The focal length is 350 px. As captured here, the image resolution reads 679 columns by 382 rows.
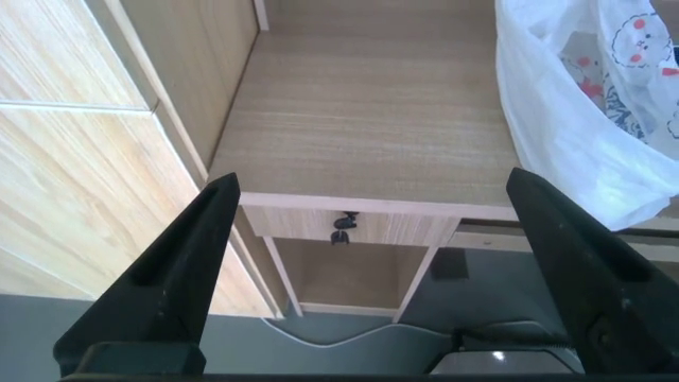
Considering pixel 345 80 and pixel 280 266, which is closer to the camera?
pixel 345 80

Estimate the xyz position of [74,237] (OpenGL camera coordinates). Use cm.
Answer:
(-44.3, -6.6, -59.4)

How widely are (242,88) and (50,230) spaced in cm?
39.9

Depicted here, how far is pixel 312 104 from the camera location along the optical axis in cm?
49.9

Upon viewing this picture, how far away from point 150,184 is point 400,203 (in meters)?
0.305

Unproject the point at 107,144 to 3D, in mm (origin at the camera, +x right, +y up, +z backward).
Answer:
(-248, 56, -379)

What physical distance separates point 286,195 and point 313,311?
0.714 m

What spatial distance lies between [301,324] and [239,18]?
0.818m

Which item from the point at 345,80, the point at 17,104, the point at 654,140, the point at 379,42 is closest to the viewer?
the point at 17,104

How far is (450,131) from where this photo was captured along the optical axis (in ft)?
1.553

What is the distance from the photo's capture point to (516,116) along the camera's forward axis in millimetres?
428

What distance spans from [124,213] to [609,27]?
2.345 ft

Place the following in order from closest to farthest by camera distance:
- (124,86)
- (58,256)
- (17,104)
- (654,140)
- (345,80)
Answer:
1. (124,86)
2. (17,104)
3. (654,140)
4. (345,80)
5. (58,256)

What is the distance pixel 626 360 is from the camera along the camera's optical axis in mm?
76

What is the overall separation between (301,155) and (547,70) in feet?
0.940

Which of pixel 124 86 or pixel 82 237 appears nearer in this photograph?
pixel 124 86

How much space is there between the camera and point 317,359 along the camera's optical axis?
3.232ft

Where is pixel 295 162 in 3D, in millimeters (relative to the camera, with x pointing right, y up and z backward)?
(-54, 42, -441)

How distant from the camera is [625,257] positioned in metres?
0.089

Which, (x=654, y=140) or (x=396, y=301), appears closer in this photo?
(x=654, y=140)

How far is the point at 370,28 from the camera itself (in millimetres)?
611

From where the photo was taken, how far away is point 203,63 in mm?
410

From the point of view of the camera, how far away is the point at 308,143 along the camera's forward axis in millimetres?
458
